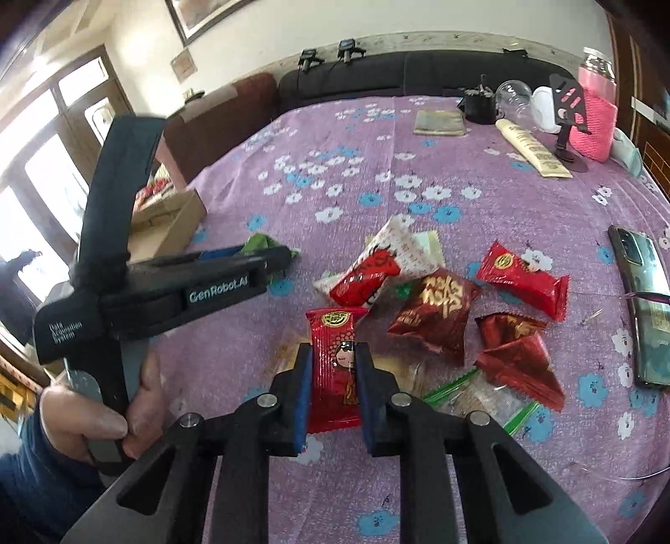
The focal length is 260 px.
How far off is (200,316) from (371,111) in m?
0.51

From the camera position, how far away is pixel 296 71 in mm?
1197

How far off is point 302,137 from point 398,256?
0.38 meters

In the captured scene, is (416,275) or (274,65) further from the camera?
(274,65)

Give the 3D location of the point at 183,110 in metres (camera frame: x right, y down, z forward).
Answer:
(-0.796, -0.909, 0.953)

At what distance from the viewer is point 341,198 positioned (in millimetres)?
252

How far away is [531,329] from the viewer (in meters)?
0.10

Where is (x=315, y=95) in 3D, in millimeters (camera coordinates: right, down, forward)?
(-106, -1092, 1202)

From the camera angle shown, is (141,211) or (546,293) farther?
(141,211)

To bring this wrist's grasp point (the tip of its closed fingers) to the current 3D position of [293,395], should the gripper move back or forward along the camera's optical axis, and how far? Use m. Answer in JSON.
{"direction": "back", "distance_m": 0.047}

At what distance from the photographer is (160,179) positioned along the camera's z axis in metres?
1.93

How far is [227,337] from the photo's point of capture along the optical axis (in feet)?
0.60

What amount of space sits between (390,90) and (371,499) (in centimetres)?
148.3

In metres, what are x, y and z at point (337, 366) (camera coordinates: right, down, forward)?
(0.002, 0.037, 0.109)

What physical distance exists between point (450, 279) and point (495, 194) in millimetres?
141

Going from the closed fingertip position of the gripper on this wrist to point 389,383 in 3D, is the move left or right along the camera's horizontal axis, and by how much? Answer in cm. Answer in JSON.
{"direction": "right", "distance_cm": 1.9}

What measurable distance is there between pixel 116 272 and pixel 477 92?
1.641 feet

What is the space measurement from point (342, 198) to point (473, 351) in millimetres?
189

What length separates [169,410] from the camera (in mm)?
151

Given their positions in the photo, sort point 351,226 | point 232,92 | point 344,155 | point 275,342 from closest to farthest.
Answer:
point 275,342 < point 351,226 < point 344,155 < point 232,92

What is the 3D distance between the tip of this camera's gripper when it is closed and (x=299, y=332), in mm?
48

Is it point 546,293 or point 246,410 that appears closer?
point 246,410

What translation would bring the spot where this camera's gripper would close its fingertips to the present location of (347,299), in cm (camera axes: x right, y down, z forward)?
(0.6, -2.7, 1.6)

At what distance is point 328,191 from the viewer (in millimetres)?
268

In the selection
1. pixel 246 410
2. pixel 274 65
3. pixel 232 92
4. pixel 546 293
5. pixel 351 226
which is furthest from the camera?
pixel 274 65

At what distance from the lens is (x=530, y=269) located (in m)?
0.13

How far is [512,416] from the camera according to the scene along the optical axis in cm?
9.9
